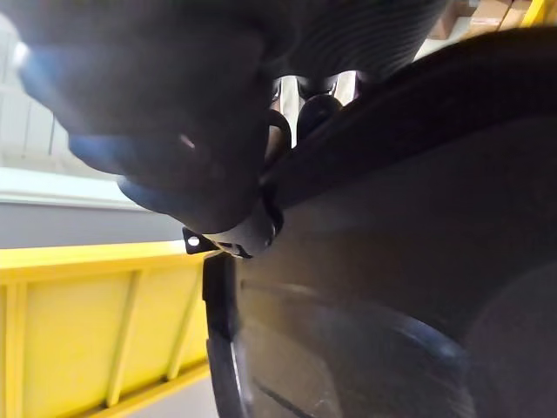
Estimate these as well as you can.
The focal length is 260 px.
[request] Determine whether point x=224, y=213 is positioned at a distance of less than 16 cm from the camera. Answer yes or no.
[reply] yes
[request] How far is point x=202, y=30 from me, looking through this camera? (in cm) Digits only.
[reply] 4.4
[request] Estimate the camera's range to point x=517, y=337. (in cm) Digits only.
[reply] 6.5
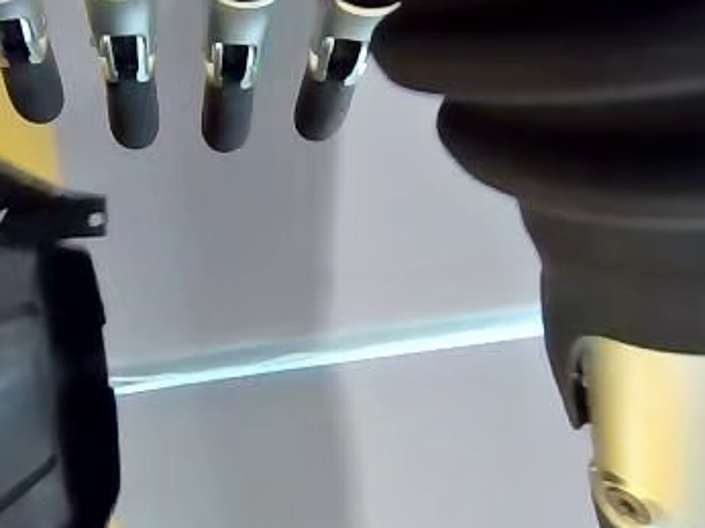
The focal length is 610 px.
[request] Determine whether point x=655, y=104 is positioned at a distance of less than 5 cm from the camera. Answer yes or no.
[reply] no
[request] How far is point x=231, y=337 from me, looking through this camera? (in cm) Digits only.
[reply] 75.1
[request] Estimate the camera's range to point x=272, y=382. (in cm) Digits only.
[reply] 76.8
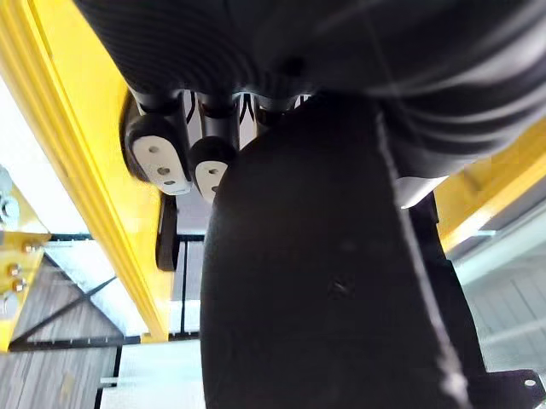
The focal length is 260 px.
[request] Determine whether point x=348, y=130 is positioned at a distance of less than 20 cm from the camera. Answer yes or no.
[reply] yes
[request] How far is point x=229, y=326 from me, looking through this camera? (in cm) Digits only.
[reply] 7.0
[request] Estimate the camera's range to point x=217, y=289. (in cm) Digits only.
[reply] 7.3
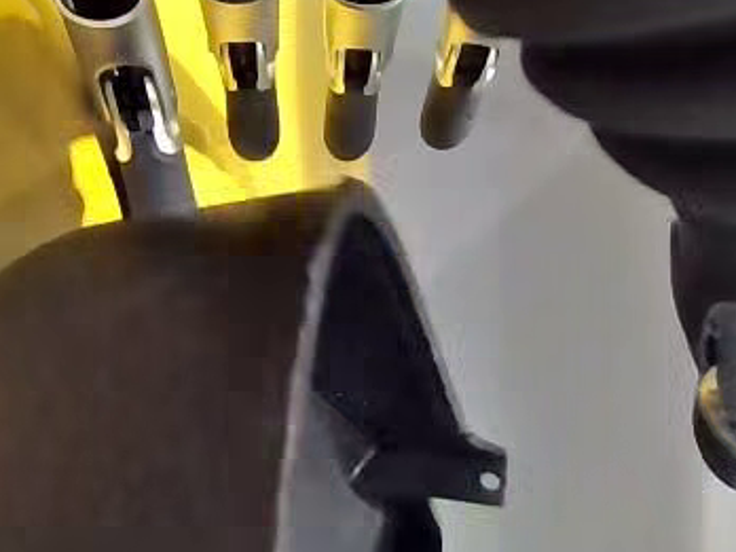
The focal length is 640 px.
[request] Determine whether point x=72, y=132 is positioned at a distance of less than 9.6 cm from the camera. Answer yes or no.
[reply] no
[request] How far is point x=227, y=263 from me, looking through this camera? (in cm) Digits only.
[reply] 8.4
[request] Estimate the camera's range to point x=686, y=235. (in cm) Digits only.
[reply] 8.3
